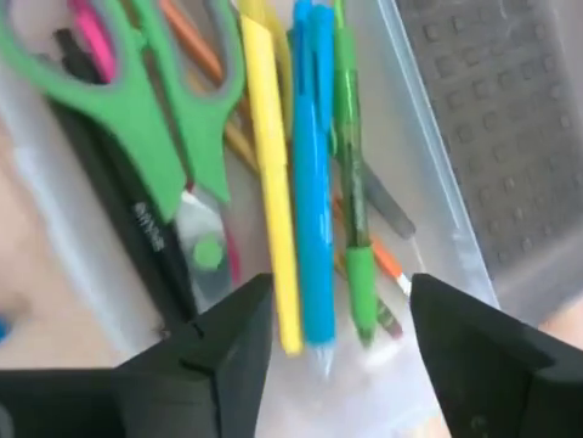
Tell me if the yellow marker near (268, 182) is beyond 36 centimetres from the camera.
no
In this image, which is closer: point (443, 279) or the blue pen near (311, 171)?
blue pen near (311, 171)
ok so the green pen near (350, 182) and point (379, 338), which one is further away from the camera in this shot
point (379, 338)
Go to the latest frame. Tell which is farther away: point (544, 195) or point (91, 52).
point (544, 195)
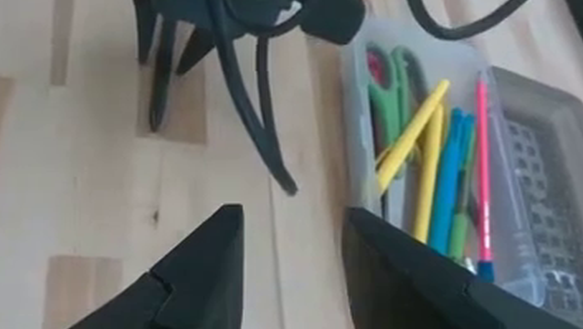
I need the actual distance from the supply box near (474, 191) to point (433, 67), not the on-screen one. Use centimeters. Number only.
10.9
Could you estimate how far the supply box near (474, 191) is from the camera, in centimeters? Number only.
41.8
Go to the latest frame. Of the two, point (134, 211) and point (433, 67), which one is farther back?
point (433, 67)
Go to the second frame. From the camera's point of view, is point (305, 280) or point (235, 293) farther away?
point (305, 280)
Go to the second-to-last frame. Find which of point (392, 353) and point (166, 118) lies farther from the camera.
point (392, 353)
